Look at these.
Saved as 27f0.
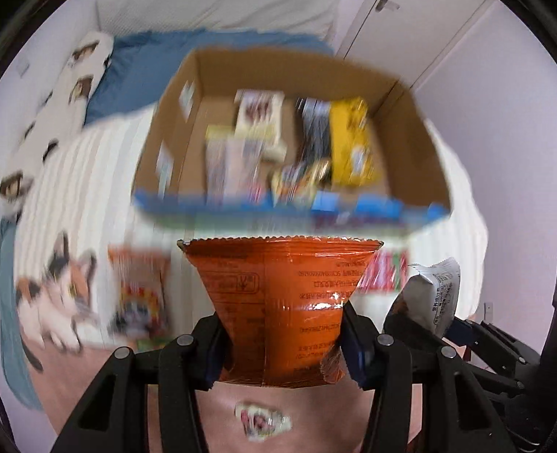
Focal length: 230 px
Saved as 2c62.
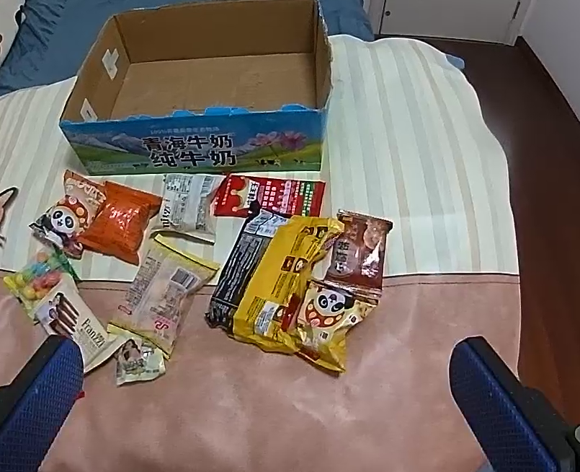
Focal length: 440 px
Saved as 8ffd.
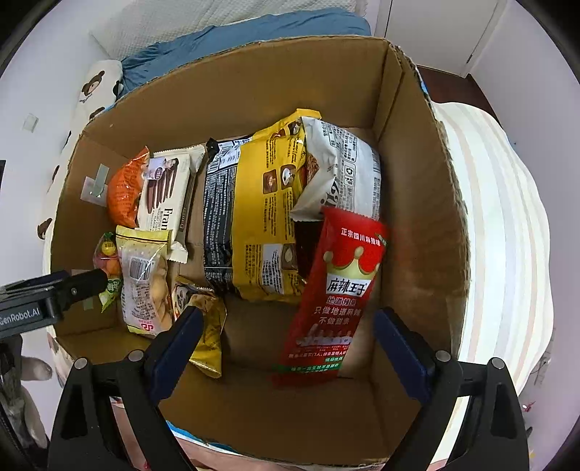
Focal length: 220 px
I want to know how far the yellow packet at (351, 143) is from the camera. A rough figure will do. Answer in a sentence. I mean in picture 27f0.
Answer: From where the picture was taken, the yellow packet at (351, 143) is about 304 millimeters away.
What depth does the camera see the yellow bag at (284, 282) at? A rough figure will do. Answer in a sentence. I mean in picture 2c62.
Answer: Relative to the camera, the yellow bag at (284, 282) sits at a depth of 498 millimeters.
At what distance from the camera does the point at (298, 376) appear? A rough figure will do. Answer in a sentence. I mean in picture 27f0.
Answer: From where the picture was taken, the point at (298, 376) is about 81 millimeters away.
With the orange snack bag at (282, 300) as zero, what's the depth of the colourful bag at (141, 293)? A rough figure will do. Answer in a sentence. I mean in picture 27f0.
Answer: The colourful bag at (141, 293) sits deeper in the scene than the orange snack bag at (282, 300), by 159 millimeters.
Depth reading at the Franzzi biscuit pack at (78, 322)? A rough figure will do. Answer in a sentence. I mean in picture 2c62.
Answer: The estimated depth of the Franzzi biscuit pack at (78, 322) from the camera is 490 millimeters.
